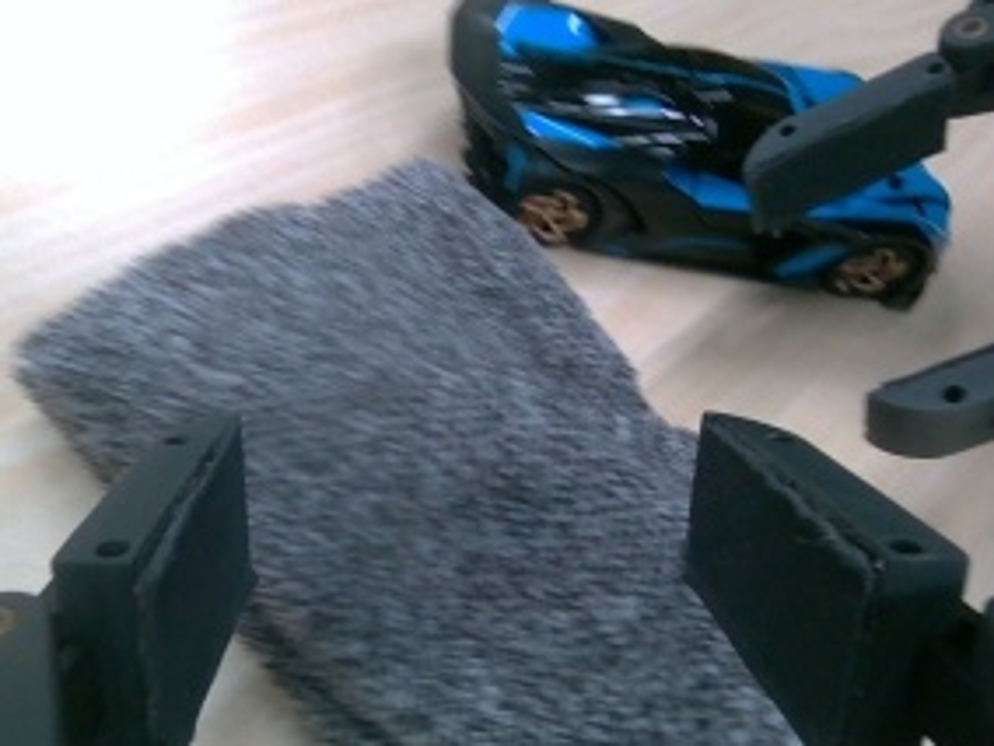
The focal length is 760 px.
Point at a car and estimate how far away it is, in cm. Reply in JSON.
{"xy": [614, 117], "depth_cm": 18.7}
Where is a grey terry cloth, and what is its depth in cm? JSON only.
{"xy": [481, 628], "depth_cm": 11.2}
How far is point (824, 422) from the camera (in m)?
0.19
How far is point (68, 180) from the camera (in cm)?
18.1
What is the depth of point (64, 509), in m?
0.14
